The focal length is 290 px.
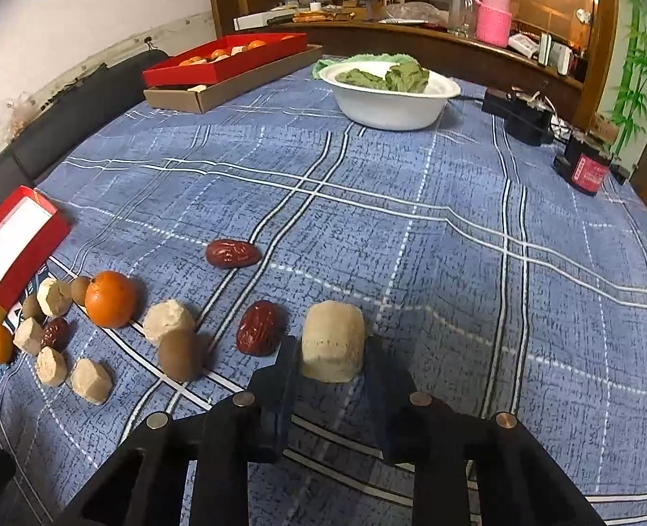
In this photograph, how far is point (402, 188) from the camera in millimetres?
205

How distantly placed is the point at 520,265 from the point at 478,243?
0.033 m

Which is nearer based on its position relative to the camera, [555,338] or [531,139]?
[555,338]

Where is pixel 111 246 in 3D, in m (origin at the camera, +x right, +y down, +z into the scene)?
(-0.172, -0.016, 0.187)

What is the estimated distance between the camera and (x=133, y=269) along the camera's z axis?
0.558ft

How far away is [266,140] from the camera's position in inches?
10.29

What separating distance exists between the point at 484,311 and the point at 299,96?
14.00 inches

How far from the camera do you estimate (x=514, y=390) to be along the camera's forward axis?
0.107 meters

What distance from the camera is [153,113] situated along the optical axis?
402 millimetres

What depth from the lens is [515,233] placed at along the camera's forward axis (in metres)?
0.172

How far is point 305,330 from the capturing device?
0.116 m

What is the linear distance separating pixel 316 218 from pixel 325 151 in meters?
0.089

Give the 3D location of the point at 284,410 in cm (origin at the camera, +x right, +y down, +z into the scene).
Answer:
(-1.2, 4.3, 7.6)

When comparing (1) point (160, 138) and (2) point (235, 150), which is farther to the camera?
(1) point (160, 138)

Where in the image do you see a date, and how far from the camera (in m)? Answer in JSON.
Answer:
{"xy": [258, 327], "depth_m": 0.125}

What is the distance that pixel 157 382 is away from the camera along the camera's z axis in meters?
0.120

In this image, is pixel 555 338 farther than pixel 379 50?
No

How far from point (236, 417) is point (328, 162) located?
0.208m
